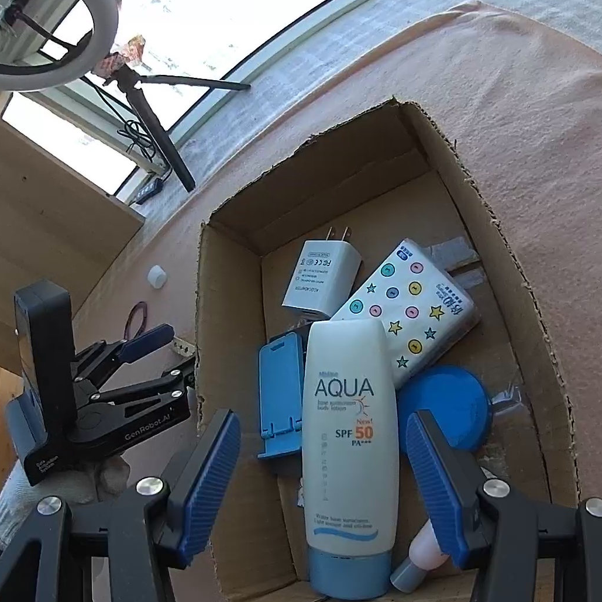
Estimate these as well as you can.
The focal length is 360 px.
How do I get the cardboard box near x=383, y=175 to the location of the white charger near x=327, y=264? Answer in camera directions: left/right, up/down, forward/back.
[A] left: 4cm, down: 7cm and back: 2cm
[B] right: 4cm, down: 7cm and back: 2cm
[C] right: 4cm, up: 7cm and back: 2cm
[D] left: 4cm, up: 7cm and back: 2cm

A

Would you say the white charger is wider than 5.8cm?
[A] No
[B] Yes

A

